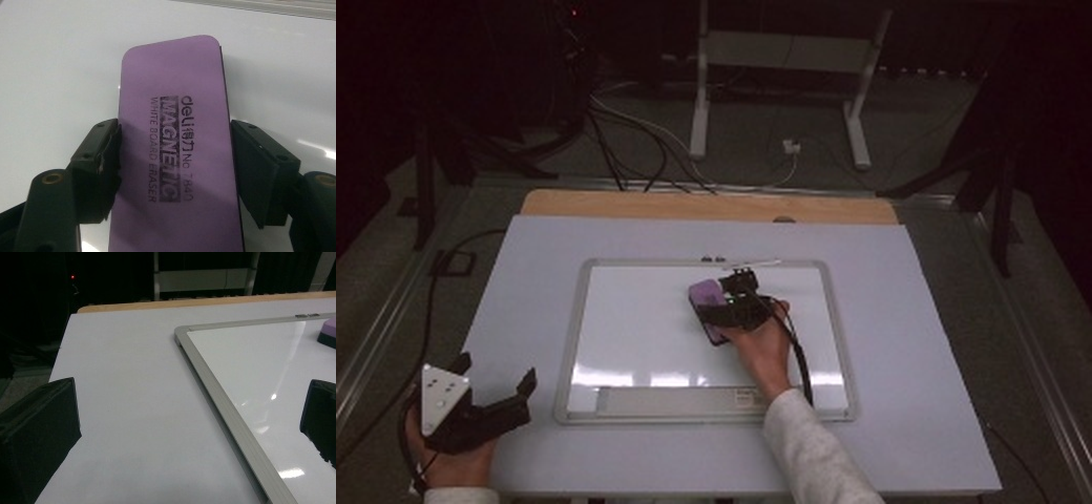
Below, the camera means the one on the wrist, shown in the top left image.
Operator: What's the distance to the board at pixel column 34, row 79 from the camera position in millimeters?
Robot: 165 mm
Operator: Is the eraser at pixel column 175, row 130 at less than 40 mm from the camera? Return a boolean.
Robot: False
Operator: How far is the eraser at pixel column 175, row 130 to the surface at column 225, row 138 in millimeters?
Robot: 18 mm
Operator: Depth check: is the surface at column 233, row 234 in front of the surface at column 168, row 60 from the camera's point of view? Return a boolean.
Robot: True
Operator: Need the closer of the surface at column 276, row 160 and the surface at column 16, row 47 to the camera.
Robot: The surface at column 276, row 160
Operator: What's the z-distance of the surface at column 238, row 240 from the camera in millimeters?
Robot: 73 mm
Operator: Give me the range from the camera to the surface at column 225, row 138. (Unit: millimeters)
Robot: 84 mm
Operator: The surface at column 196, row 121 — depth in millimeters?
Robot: 87 mm
